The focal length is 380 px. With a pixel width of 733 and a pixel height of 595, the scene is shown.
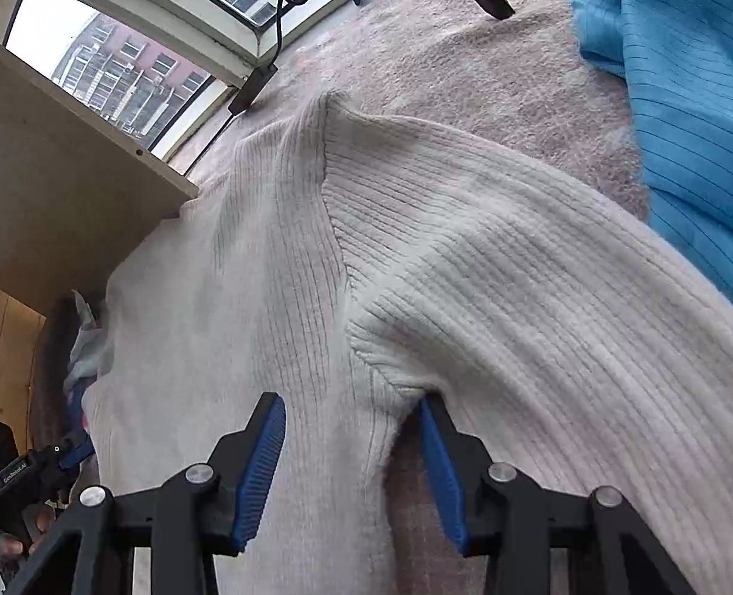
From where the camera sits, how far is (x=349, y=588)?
0.11 m

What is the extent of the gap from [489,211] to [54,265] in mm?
579

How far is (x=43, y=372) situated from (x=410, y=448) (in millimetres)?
523

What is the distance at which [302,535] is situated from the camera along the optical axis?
13.2 cm

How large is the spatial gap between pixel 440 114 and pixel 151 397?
284 mm

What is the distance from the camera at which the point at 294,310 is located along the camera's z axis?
0.17m

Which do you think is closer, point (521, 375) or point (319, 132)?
point (521, 375)

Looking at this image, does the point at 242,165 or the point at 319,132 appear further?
the point at 242,165

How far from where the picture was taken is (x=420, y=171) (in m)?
0.15

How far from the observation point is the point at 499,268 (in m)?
0.11

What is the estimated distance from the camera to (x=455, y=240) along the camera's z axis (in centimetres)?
12.0

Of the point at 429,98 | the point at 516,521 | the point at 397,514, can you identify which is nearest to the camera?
the point at 516,521

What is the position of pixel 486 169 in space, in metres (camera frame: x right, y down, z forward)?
(0.044, -0.047, 0.127)

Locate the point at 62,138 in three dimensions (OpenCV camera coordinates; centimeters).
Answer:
(-28.6, -15.5, 24.4)

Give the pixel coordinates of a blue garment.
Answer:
(725, 142)

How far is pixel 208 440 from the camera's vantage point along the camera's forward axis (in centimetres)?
19.9

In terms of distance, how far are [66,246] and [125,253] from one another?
10.2 cm

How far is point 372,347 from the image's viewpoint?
0.13 m
